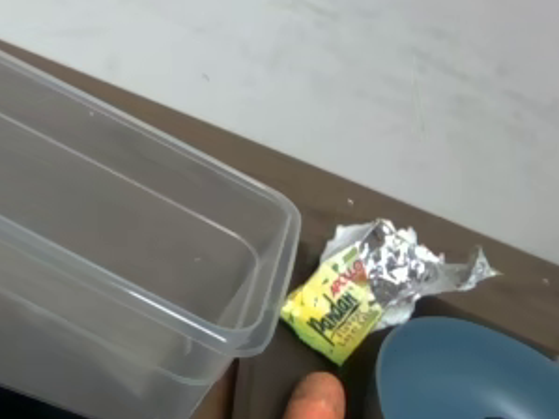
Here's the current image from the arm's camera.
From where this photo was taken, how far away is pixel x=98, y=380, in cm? approximately 24.2 centimeters
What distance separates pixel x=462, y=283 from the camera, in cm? approximately 42.4 centimeters
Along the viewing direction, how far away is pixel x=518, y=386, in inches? approximately 16.4 inches
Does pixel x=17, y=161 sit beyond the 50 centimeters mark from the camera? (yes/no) no
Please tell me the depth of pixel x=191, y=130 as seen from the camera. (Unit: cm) approximately 58.4 centimeters
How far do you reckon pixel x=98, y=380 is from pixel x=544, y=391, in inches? approximately 11.8 inches
